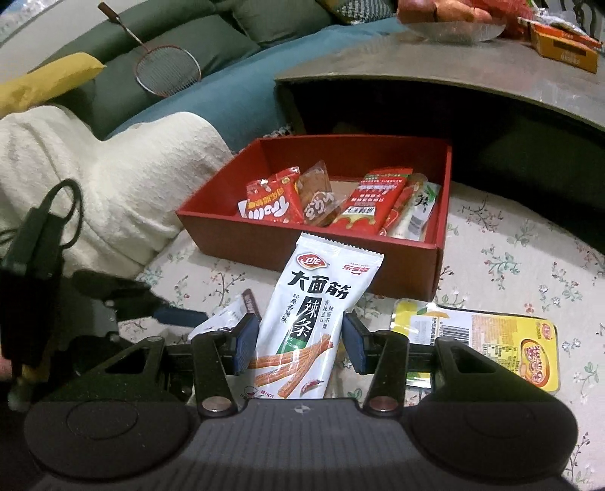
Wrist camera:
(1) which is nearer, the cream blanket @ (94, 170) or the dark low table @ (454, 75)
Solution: The dark low table is nearer the lens.
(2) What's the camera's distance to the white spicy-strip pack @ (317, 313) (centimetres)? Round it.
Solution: The camera is 15 cm from the white spicy-strip pack @ (317, 313).
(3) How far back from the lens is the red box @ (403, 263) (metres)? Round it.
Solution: About 0.20 m.
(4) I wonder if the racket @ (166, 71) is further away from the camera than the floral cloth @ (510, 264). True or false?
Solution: true
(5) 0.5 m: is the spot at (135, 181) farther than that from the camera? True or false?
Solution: false
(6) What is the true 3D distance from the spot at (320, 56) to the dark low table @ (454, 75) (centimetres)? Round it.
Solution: 31 cm or so.
